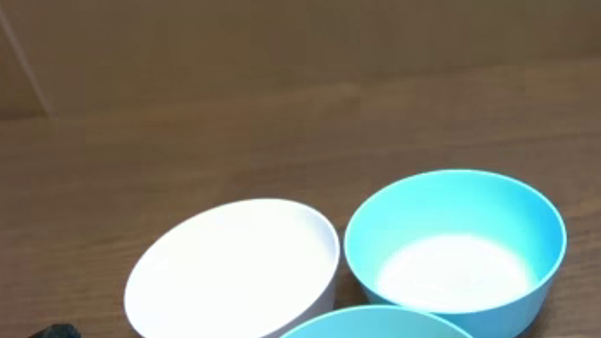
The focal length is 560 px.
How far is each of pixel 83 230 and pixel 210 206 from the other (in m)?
0.103

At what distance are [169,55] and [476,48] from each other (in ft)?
1.088

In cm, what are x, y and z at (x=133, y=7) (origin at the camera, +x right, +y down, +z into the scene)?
(-17.3, -16.9, 59.9)

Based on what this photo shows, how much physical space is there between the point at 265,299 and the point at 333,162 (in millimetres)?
161

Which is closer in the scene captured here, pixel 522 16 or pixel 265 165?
pixel 265 165

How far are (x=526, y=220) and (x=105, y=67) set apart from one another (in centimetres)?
49.6

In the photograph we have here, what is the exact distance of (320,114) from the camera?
56.3 centimetres

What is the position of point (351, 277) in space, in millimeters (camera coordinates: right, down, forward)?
(33, 68, 354)

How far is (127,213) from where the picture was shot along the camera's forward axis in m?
0.476

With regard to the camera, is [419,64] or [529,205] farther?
[419,64]

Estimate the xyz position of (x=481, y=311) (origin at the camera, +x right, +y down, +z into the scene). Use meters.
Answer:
(0.086, 0.068, 0.259)

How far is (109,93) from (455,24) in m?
0.396

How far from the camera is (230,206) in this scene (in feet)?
1.229

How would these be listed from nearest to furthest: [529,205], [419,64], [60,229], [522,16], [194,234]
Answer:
[529,205]
[194,234]
[60,229]
[522,16]
[419,64]

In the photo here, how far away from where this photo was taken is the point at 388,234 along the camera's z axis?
355 millimetres

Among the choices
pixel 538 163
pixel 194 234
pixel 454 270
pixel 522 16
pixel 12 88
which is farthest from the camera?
pixel 12 88

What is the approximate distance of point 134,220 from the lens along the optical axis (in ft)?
1.522

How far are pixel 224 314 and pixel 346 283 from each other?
0.077 m

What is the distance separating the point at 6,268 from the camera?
0.445 metres

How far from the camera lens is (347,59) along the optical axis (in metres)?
0.596

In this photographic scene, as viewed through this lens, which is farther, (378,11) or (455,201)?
(378,11)

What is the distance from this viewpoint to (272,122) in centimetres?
56.9

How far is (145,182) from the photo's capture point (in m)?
0.513
